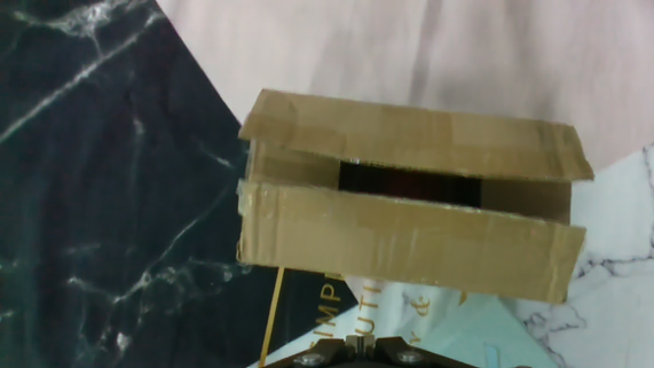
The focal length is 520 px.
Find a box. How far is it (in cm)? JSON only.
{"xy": [499, 248], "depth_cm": 32.8}
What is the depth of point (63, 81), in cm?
47.3
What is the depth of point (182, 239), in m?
0.468
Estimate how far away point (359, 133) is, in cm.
31.4
